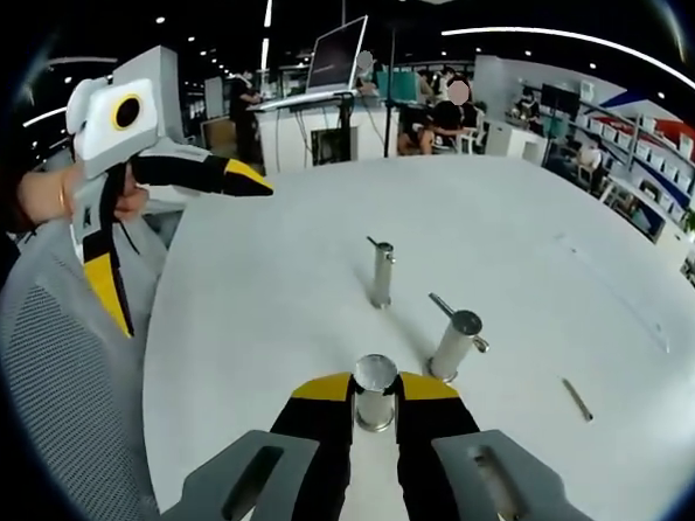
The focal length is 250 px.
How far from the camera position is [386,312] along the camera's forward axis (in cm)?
21.3

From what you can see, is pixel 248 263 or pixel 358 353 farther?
pixel 248 263

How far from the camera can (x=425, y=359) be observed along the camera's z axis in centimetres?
17.4

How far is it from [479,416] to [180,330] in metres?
0.27

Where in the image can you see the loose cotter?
[577,401]

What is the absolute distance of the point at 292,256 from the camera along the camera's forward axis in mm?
280

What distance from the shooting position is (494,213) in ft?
1.20

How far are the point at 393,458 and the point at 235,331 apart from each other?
16.3 cm

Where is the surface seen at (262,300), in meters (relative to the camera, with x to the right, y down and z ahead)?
(-0.082, 0.038, 0.226)

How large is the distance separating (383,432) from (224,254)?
26.6 centimetres

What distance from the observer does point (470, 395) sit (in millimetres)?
145

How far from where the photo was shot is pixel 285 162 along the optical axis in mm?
1907

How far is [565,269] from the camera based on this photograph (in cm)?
24.7

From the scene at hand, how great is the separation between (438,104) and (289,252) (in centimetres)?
257.5

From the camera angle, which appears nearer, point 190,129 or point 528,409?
point 528,409

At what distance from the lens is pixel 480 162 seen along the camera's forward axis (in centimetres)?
62.5

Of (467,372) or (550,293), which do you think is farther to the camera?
(550,293)

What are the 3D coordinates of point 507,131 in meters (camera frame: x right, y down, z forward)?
(2.043, -1.697, 2.394)
